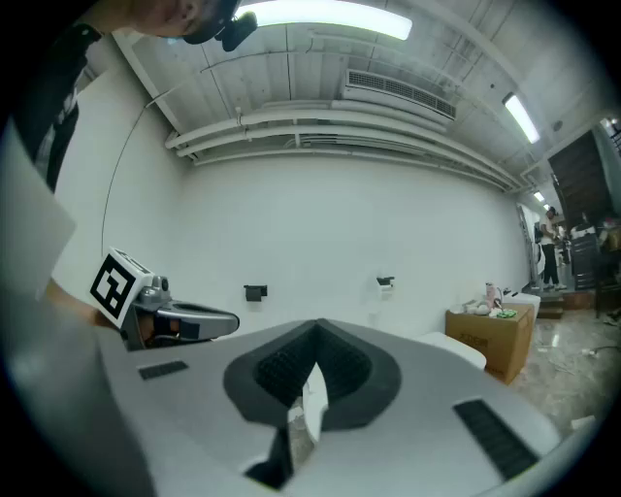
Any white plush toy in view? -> No.
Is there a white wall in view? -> Yes.
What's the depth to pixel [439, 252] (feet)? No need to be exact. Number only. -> 5
